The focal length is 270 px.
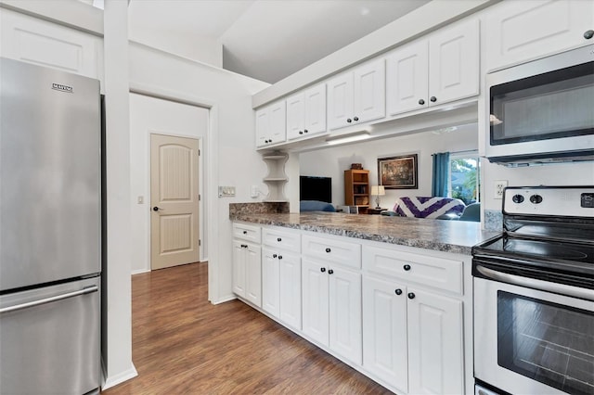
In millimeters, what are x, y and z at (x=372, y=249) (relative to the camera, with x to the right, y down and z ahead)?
(447, 310, 1614)

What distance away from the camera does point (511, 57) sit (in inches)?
56.3

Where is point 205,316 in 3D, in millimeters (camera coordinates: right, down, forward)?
(-868, 1132, 2594)

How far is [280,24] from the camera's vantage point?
3070 mm

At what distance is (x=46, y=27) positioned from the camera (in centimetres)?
157

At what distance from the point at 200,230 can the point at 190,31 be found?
2982 mm

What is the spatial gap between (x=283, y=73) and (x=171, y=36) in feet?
5.49

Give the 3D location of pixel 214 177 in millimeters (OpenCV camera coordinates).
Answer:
(-880, -214, 2926)

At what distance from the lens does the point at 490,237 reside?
140 cm

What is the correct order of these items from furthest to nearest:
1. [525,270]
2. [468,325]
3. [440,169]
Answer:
[440,169]
[468,325]
[525,270]

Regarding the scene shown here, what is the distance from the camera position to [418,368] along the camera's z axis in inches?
55.8

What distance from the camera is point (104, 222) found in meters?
1.71

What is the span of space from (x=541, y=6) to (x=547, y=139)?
697 mm

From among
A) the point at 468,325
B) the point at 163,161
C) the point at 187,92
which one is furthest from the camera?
the point at 163,161

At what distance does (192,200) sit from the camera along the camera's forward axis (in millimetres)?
4641

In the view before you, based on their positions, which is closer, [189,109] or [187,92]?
[187,92]

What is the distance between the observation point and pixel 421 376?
1405 millimetres

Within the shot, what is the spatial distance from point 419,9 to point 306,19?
155 centimetres

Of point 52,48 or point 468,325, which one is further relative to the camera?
point 52,48

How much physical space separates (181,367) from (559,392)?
1.97 meters

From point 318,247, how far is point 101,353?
162 cm

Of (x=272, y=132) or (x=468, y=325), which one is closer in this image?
(x=468, y=325)

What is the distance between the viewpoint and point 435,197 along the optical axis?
6.41 m
